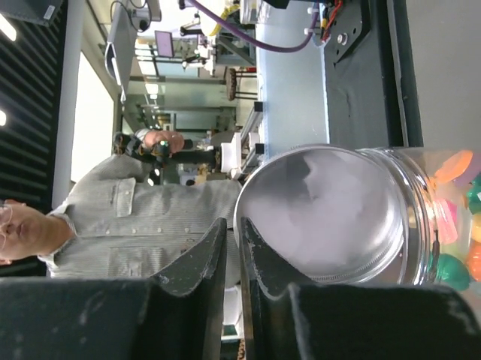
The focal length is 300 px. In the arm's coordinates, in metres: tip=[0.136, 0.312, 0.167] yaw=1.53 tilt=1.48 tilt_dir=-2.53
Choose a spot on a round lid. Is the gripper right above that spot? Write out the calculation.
Round lid: at (321, 202)
Where the gripper would land: (386, 220)
Error right in the image ≈ -0.007 m
Error up in the image ≈ 0.009 m
Image right, in the arm's axes = (cos(yaw), sin(yaw)) = (cos(1.53), sin(1.53)) = (0.041, 0.999)
Image up, in the arm's axes = (-sin(yaw), cos(yaw)) = (-0.999, 0.041)
Move = error right × image right + error up × image up = -0.007 × (0.041, 0.999) + 0.009 × (-0.999, 0.041) = (-0.009, -0.007) m
Goal = tip + move = (0.136, 0.312) + (-0.009, -0.007) = (0.127, 0.305) m
Length of the move = √((-0.009)² + (-0.007)²) = 0.011 m
Lined up (within 0.02 m)? 0.011 < 0.02, so yes
